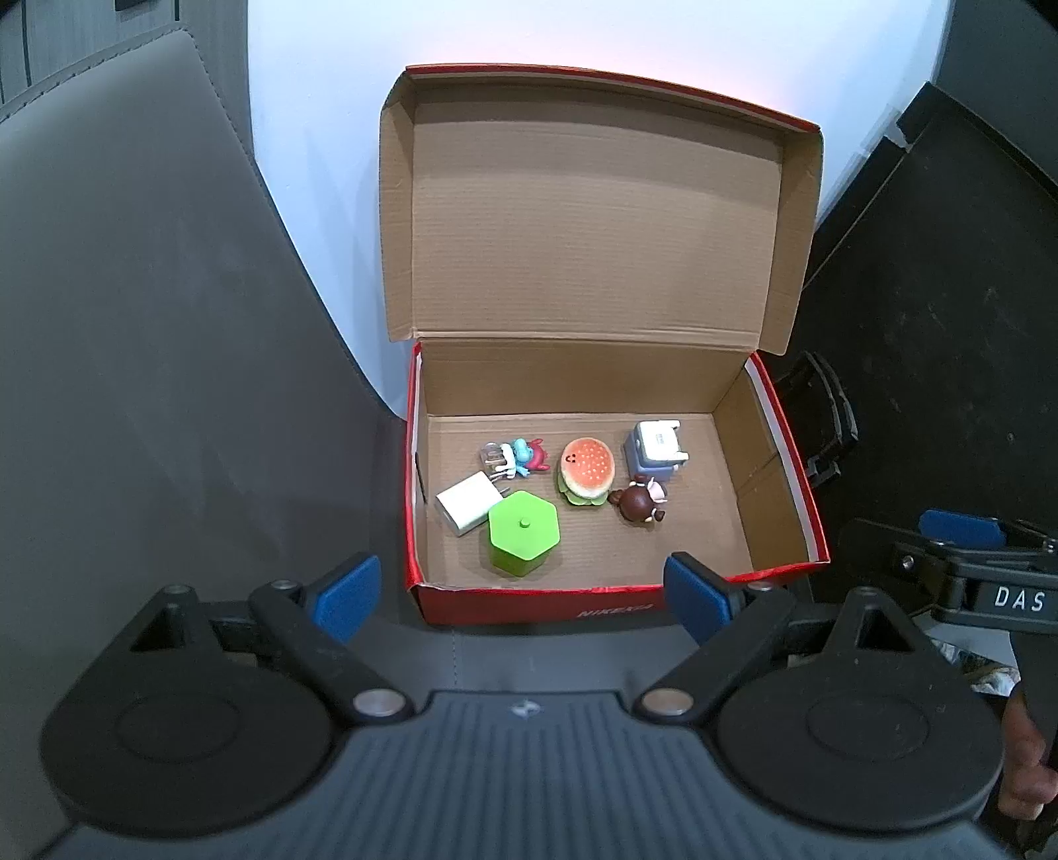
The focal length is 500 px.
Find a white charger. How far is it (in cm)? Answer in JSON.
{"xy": [466, 506], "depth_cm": 39.8}
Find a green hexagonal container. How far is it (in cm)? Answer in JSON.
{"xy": [523, 532], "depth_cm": 36.2}
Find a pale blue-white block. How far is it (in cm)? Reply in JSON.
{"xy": [654, 446], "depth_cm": 41.8}
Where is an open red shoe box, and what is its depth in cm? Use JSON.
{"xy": [614, 602], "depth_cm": 32.6}
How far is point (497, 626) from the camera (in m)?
0.368
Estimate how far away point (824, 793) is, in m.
0.038
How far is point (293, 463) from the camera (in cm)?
26.1
